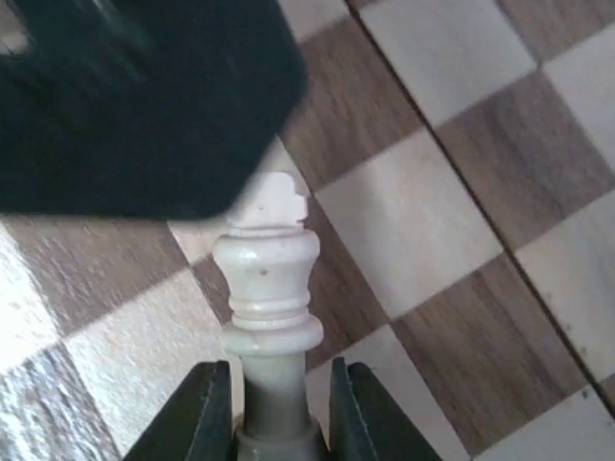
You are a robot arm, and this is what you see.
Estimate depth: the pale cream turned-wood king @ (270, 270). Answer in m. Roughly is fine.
about 0.09 meters
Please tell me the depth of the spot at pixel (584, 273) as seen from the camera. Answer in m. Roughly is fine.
about 0.12 meters
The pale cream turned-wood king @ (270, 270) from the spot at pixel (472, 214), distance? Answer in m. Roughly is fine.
about 0.05 meters
